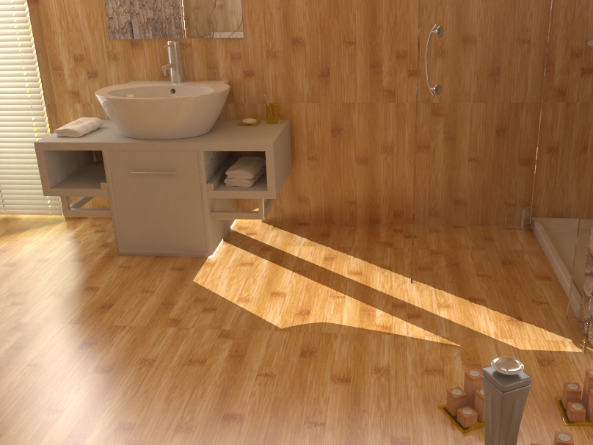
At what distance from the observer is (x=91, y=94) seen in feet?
11.5

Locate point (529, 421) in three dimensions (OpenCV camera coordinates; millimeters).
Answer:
(704, 602, 1936)

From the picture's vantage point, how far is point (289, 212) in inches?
141

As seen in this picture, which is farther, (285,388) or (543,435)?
(285,388)

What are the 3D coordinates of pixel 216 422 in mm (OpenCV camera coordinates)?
(-244, 613, 2005)

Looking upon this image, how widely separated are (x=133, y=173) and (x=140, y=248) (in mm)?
389

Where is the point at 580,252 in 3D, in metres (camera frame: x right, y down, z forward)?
(1.03, 0.11, 2.32)

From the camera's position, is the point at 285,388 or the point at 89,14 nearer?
the point at 285,388

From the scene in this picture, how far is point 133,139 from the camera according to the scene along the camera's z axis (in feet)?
10.1

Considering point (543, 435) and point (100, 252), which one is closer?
point (543, 435)

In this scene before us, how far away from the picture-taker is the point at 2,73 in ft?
11.6

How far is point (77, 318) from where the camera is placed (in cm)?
267

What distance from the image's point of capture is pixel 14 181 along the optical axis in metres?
3.76

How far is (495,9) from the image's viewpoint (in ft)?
8.84

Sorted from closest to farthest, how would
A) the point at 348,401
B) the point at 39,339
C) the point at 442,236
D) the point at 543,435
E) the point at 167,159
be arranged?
the point at 543,435 < the point at 348,401 < the point at 39,339 < the point at 442,236 < the point at 167,159

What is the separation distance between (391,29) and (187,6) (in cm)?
102

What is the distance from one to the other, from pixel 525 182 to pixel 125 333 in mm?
2037

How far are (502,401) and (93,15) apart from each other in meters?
2.85

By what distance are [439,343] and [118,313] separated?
1.29 m

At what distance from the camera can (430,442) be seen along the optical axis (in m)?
1.87

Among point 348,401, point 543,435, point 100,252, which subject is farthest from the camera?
point 100,252

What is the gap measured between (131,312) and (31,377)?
502 mm

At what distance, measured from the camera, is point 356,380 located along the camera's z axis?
2.18m
